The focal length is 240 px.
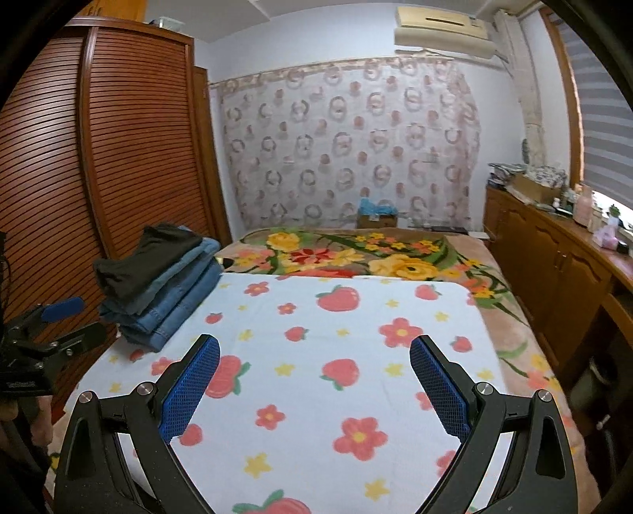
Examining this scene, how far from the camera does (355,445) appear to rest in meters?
0.291

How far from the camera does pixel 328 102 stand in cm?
177.1

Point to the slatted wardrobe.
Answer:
(52, 158)

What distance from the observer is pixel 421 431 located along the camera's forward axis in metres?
0.288

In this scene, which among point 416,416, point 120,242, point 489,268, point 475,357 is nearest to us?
point 416,416

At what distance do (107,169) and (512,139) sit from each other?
272.2cm

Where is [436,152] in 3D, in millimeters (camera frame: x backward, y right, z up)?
(-1761, 1020, 1016)

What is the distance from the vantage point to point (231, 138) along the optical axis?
2.089 meters

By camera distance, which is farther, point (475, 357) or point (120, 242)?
point (120, 242)

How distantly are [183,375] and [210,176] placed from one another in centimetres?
150.7

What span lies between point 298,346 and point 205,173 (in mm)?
1233

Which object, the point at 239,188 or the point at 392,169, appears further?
the point at 239,188

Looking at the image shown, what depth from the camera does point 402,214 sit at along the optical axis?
2084mm

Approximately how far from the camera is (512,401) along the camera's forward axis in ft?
0.228

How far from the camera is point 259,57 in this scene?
1627 mm

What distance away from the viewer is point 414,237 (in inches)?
58.39

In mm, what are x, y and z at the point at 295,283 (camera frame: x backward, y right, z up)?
(-651, -42, -17)

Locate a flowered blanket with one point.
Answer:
[356,253]

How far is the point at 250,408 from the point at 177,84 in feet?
4.760
